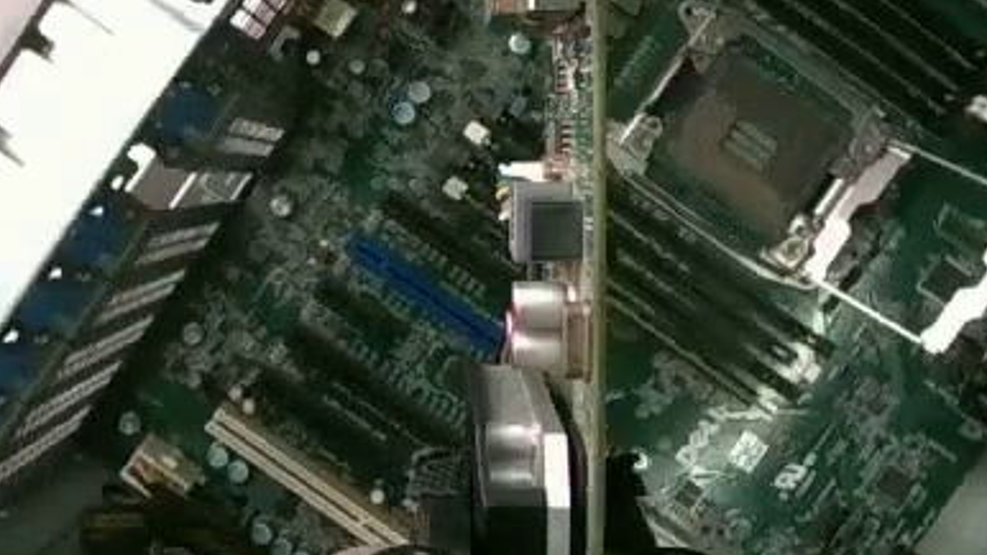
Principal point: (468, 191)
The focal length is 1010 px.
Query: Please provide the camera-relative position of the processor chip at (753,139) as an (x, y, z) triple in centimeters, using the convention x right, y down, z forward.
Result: (10.7, -2.0, 37.8)
